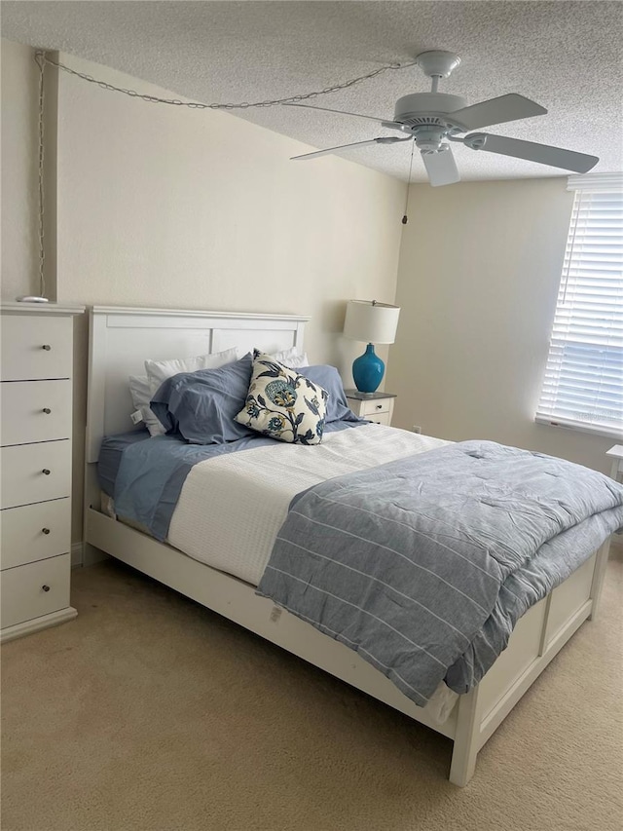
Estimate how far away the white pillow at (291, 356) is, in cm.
374.4
